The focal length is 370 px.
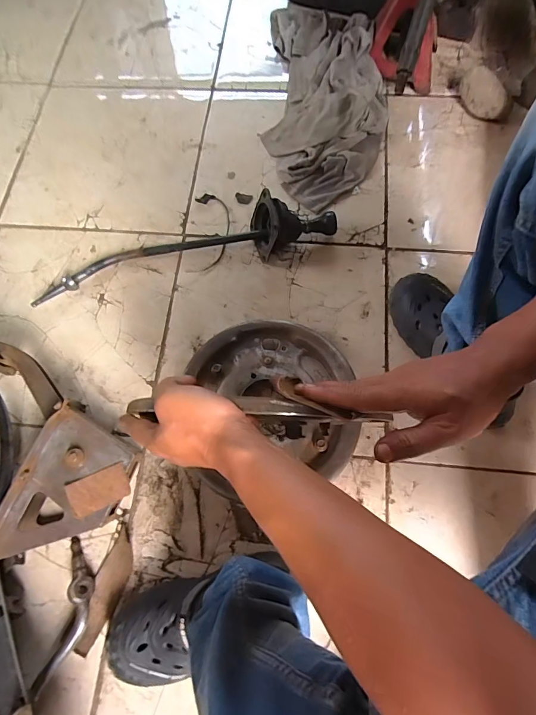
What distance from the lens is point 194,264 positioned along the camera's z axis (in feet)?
2.363

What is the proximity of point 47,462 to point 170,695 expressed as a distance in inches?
14.43

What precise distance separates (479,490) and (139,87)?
1.056 m

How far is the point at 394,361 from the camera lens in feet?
2.130

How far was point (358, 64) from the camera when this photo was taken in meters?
0.784

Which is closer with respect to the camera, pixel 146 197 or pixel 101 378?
pixel 101 378

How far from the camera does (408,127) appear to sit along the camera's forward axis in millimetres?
786

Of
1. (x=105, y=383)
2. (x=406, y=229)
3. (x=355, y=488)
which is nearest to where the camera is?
(x=355, y=488)

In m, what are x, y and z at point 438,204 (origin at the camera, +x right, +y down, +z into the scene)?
(0.341, -0.306, 0.741)

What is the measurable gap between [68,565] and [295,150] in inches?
33.88

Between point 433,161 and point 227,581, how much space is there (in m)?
0.840

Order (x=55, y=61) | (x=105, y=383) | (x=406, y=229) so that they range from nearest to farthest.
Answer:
1. (x=105, y=383)
2. (x=406, y=229)
3. (x=55, y=61)

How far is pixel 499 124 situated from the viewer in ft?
2.514

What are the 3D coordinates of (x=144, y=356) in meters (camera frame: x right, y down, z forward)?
(-0.222, -0.002, 0.667)

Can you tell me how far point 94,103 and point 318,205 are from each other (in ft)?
1.836

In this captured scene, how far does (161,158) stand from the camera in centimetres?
78.1

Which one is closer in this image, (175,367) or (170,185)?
(175,367)

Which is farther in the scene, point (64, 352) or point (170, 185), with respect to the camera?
point (170, 185)

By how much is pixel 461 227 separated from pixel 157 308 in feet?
1.996

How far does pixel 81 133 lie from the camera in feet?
2.631

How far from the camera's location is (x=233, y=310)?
68.8cm

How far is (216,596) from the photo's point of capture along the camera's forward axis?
0.450m

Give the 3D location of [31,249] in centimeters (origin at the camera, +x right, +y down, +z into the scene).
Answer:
(-46.3, -21.0, 72.6)
